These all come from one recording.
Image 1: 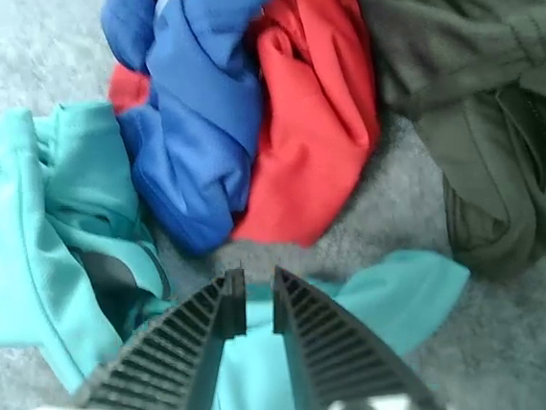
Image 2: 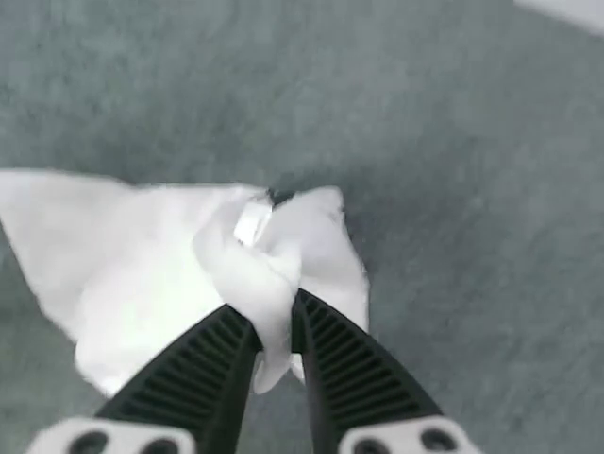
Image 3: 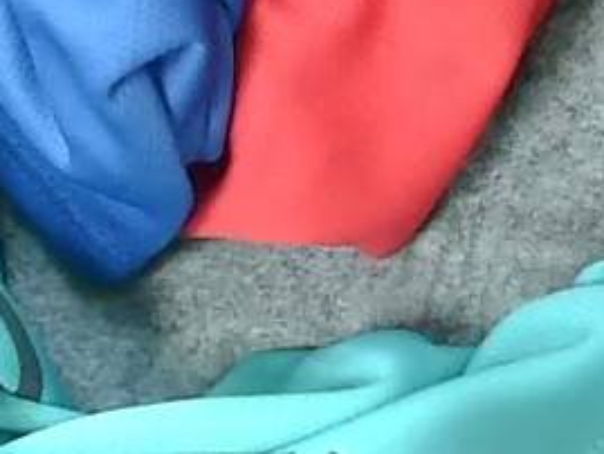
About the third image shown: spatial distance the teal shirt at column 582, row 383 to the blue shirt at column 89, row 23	9.7 cm
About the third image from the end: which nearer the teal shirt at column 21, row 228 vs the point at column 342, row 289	The teal shirt at column 21, row 228
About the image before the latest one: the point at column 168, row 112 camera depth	31.5 cm
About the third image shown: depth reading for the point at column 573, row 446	16.7 cm
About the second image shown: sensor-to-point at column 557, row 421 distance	33.8 cm
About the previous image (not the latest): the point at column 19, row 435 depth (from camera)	27.3 cm
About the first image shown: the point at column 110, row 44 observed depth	20.2 cm
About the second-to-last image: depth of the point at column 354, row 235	32.8 cm
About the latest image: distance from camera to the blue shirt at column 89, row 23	16.0 cm
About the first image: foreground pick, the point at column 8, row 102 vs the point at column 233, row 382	The point at column 233, row 382
